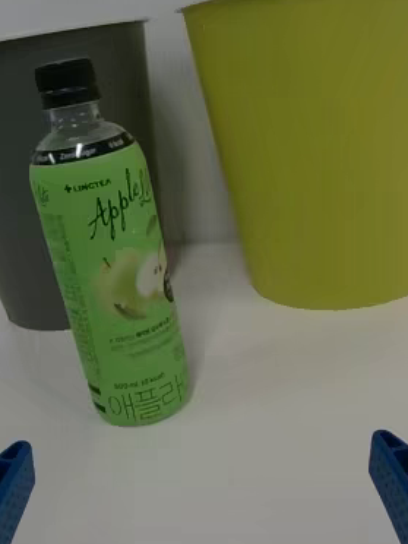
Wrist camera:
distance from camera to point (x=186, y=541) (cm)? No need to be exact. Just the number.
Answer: 26
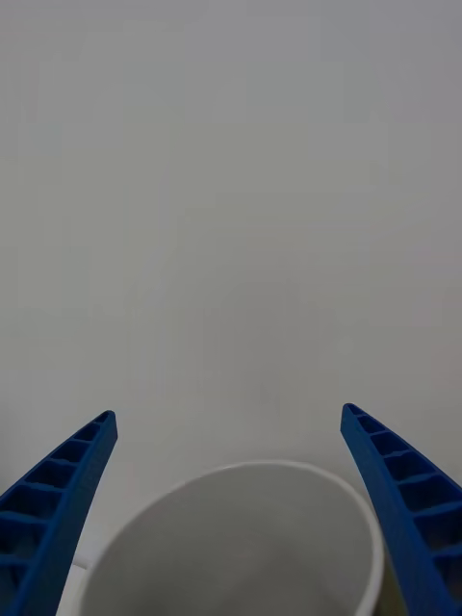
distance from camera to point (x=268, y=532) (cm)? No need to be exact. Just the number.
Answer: 34
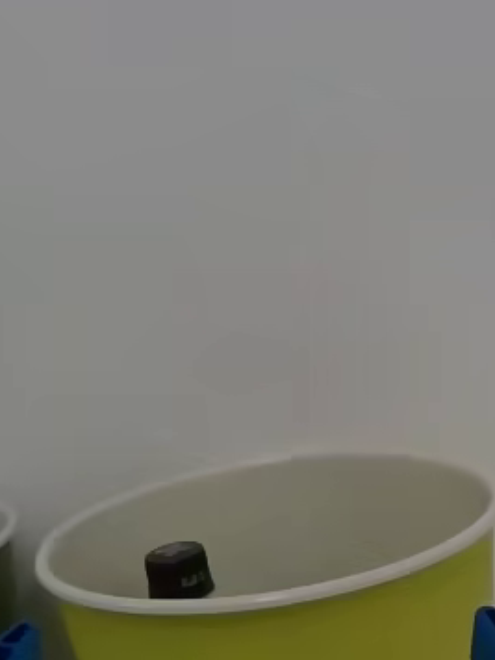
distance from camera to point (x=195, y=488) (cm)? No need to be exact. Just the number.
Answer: 42
